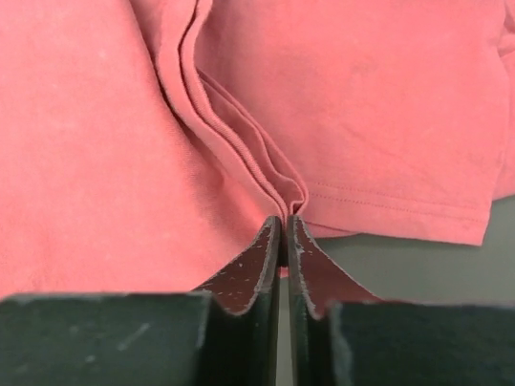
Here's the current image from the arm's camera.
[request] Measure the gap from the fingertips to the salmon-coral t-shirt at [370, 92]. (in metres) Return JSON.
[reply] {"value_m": 0.101}
